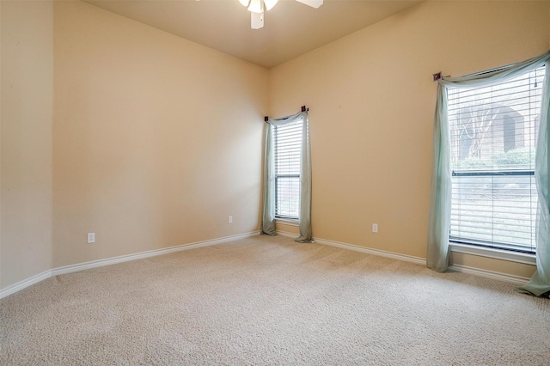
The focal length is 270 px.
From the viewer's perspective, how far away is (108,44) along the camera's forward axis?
3148 millimetres

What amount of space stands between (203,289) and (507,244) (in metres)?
2.94

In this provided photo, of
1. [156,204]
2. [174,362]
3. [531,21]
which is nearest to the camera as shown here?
[174,362]

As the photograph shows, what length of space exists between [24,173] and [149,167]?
4.01ft

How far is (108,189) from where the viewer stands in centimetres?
314

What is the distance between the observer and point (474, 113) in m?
2.74

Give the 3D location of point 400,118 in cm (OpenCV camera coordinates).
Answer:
(153, -80, 325)

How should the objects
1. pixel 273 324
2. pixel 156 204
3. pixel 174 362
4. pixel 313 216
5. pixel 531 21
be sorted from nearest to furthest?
pixel 174 362 < pixel 273 324 < pixel 531 21 < pixel 156 204 < pixel 313 216

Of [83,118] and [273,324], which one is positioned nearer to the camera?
[273,324]

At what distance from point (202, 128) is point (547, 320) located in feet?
13.5

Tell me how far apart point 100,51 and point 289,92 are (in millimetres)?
2719

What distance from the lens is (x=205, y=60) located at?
4.05 metres

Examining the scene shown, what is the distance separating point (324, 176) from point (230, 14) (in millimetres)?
2500

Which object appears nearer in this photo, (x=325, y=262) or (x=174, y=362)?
(x=174, y=362)

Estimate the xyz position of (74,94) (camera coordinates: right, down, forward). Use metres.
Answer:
(-2.20, -0.96, 2.90)

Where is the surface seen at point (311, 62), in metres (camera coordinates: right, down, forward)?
(0.58, -1.92, 4.22)

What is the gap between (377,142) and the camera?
346 cm

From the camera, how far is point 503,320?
1.86 meters

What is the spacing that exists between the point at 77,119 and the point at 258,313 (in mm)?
2800

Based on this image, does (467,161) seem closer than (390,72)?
Yes

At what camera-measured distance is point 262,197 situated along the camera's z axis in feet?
15.8

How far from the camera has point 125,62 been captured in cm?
328

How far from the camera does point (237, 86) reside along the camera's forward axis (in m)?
4.46
